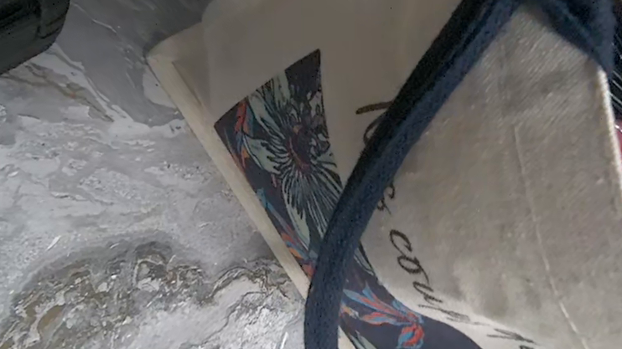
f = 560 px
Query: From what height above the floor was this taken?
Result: 31 centimeters
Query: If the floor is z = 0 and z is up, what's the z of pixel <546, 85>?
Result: 23 centimeters
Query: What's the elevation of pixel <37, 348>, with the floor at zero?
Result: 0 centimeters
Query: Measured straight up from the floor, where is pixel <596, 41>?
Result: 24 centimeters
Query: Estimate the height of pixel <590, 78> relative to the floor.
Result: 24 centimeters
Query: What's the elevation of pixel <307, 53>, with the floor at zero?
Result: 14 centimeters
